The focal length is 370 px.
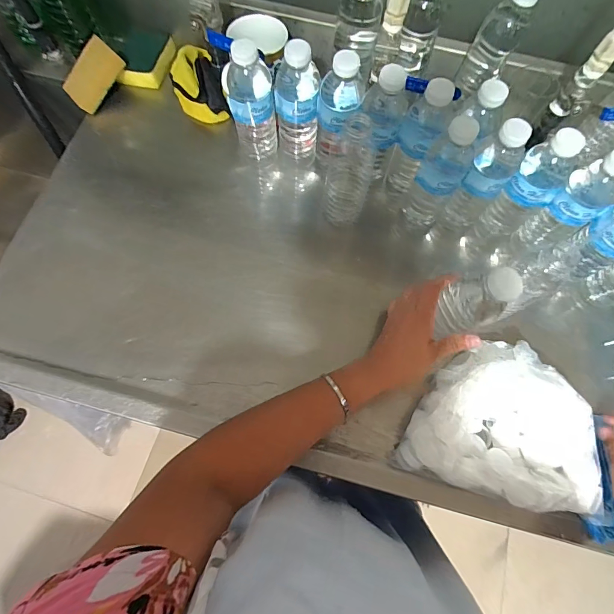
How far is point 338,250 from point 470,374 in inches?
11.01

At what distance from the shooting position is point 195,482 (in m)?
0.328

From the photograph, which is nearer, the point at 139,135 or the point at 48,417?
the point at 139,135

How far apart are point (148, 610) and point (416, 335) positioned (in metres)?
0.324

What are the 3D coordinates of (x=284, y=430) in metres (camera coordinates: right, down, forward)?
(-0.023, 0.126, 0.382)

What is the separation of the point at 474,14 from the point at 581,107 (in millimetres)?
245

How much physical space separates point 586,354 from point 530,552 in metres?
1.027

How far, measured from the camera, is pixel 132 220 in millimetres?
627

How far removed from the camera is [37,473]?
1497 mm

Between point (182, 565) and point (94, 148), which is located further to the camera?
point (94, 148)

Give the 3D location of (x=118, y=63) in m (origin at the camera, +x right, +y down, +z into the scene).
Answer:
(-0.309, -0.400, 0.612)

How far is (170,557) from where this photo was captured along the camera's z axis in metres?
0.240

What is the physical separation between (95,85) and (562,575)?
171.3cm

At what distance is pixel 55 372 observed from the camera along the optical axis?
48.3 cm

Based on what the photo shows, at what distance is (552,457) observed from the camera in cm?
42.5

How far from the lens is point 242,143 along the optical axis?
0.586 meters

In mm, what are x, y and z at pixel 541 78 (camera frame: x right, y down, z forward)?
(339, -330, 538)

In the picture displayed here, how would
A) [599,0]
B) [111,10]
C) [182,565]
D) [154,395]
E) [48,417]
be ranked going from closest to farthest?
[182,565]
[154,395]
[599,0]
[111,10]
[48,417]

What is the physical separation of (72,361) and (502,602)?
56.16 inches

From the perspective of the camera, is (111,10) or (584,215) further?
(111,10)

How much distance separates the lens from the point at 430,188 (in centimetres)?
48.1

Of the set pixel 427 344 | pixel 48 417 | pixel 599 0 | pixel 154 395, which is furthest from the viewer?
pixel 48 417

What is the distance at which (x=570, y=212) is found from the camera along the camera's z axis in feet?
1.491
